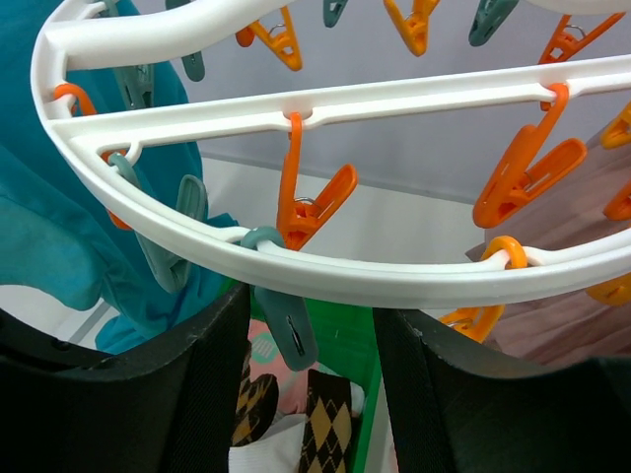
In this image, the depth of pixel column 327, row 265 is roughly 10.4 cm.
For pixel column 220, row 442 versus pixel column 27, row 143, closer to the camera is pixel column 220, row 442.
Looking at pixel column 243, row 233 and pixel column 310, row 53, the camera sits closer to pixel column 243, row 233.
The depth at pixel column 333, row 222 is 72.0 cm.
From where the picture was taken, pixel column 361, row 268 is about 10.3 cm away.
